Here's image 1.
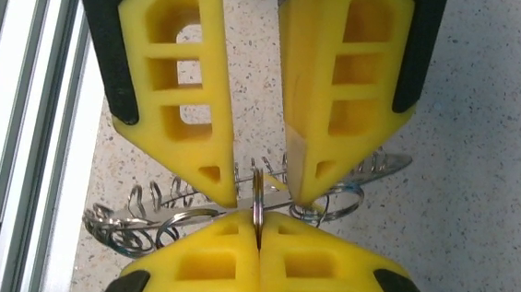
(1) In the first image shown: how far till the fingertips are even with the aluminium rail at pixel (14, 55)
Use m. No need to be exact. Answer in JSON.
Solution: {"value_m": 0.19}
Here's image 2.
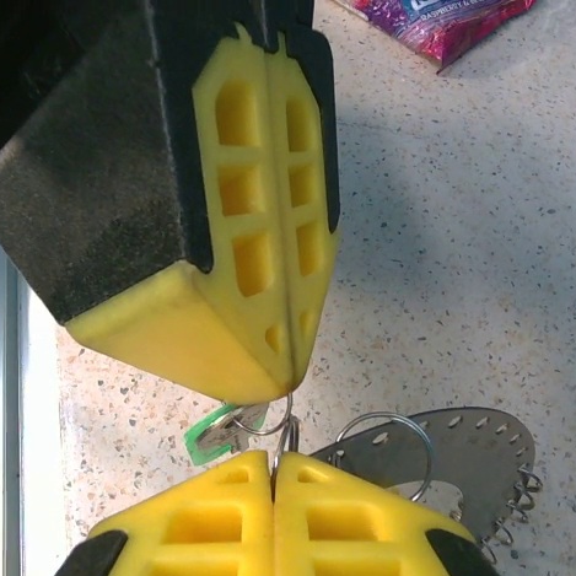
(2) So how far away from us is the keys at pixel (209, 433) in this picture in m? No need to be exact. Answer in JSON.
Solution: {"value_m": 0.11}
